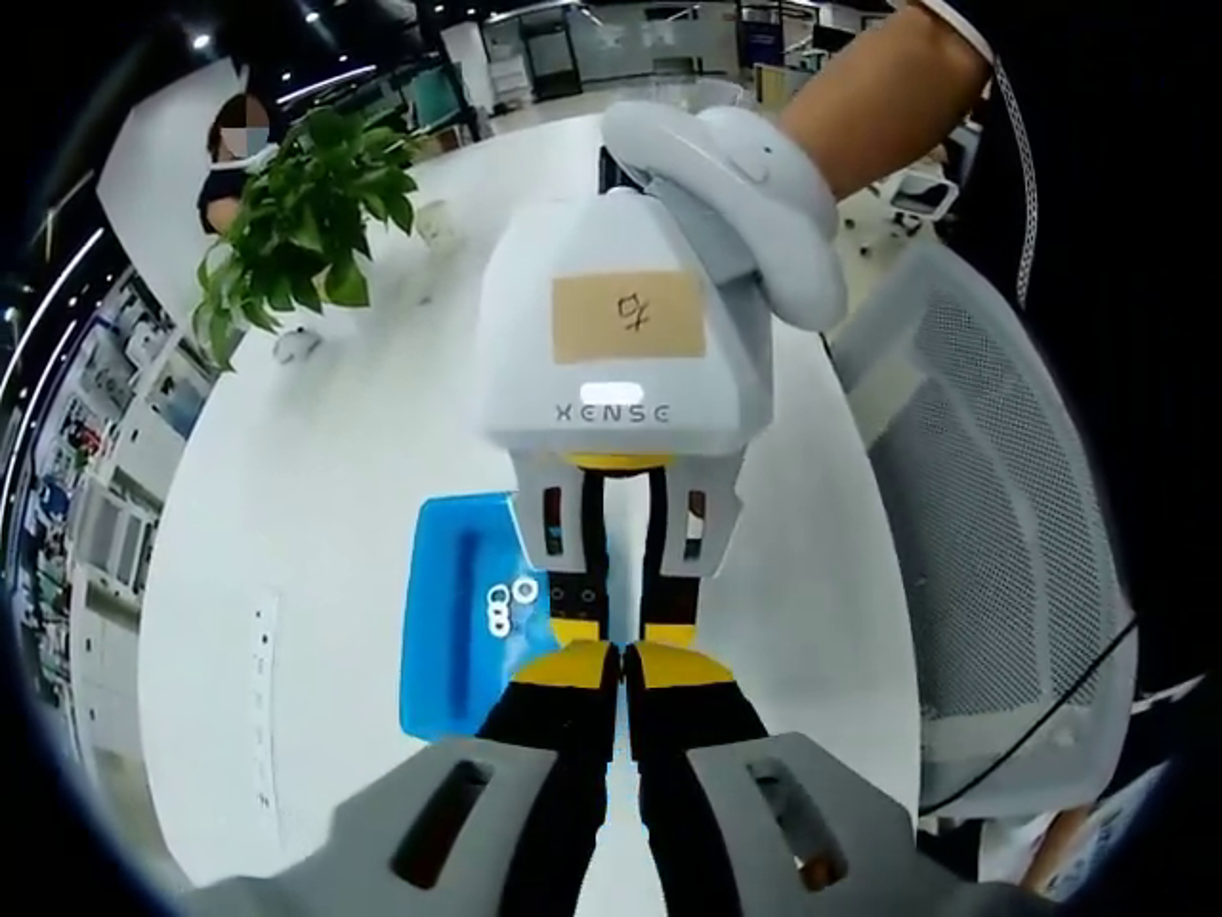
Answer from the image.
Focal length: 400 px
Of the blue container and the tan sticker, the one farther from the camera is the blue container.
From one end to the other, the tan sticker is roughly 0.026 m.
